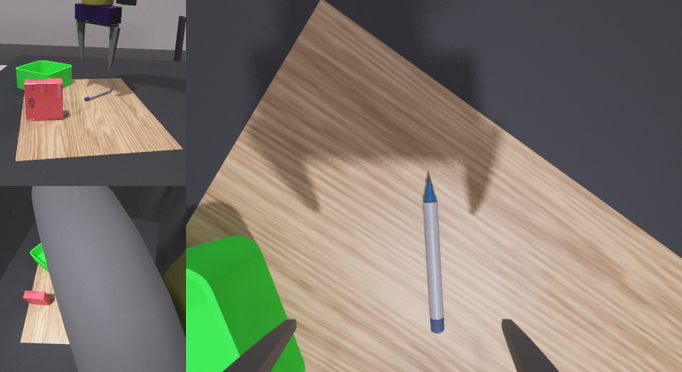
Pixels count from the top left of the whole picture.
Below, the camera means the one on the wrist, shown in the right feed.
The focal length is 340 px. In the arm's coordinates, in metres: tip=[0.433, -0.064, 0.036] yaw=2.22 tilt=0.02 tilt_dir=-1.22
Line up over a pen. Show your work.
Pen: pixel (433, 259)
Going straight down, the gripper lands at: (410, 258)
Error right in the picture ≈ 0.014 m
Error up in the picture ≈ 0.004 m
Picture right, in the arm's axes = (cos(yaw), sin(yaw)) = (cos(2.22), sin(2.22)) = (-0.605, 0.797)
Picture up, in the arm's axes = (-sin(yaw), cos(yaw)) = (-0.797, -0.605)
Move = error right × picture right + error up × picture up = 0.014 × (-0.605, 0.797) + 0.004 × (-0.797, -0.605) = (-0.012, 0.009) m
Target = tip + move = (0.433, -0.064) + (-0.012, 0.009) = (0.421, -0.055) m
Length of the move = √((-0.012)² + 0.009²) = 0.015 m
Lined up already (within 0.02 m)? 0.015 < 0.02, so yes
